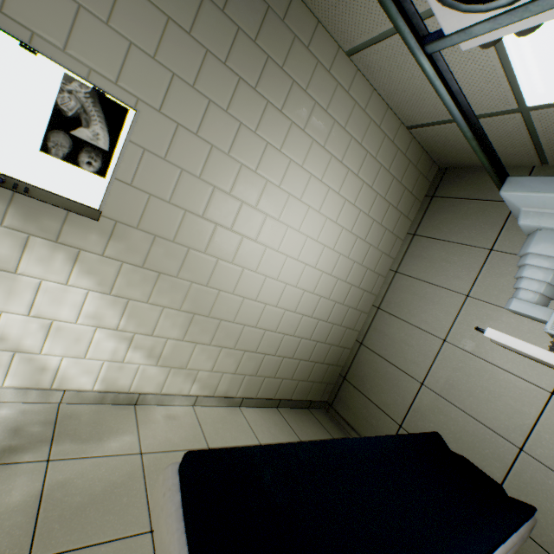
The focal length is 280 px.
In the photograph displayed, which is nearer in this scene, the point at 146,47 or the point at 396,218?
the point at 146,47

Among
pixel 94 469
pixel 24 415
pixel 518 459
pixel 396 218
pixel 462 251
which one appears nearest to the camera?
pixel 94 469

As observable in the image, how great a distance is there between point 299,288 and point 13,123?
227 cm

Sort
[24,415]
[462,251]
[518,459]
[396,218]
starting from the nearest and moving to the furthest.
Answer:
[24,415]
[518,459]
[462,251]
[396,218]

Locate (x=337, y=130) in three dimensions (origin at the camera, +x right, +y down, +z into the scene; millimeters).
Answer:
(534, -1302, 2459)

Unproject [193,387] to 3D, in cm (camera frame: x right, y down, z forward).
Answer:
(-75, 99, 250)

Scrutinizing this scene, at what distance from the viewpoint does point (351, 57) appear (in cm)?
227

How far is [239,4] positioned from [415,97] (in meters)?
1.57

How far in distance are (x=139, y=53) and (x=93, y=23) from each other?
0.76 feet

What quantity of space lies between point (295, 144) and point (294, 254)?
94cm

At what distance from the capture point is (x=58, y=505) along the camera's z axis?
138 centimetres

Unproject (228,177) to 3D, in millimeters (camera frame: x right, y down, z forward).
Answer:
(-370, -751, 2098)

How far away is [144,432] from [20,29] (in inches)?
96.9

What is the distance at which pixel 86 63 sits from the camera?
1.52 m

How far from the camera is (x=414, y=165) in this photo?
310 centimetres

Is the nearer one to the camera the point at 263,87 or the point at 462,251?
the point at 263,87

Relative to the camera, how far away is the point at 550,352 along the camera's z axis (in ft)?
5.12

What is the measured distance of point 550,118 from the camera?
2020mm

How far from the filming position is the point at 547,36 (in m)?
1.54

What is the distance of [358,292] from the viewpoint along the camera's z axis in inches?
129

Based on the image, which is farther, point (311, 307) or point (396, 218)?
point (396, 218)

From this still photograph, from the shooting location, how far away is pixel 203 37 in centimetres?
176

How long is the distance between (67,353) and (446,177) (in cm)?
401
